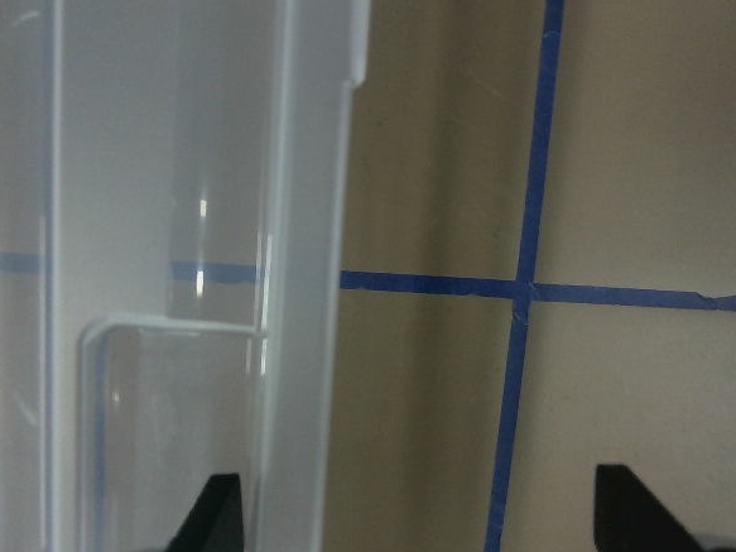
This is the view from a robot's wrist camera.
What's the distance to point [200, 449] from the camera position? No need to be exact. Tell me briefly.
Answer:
314 millimeters from the camera.
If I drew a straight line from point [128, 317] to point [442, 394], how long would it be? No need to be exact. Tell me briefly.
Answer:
Roughly 174 millimeters in a straight line.
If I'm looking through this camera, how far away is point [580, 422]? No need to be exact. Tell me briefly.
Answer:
Approximately 339 millimeters.
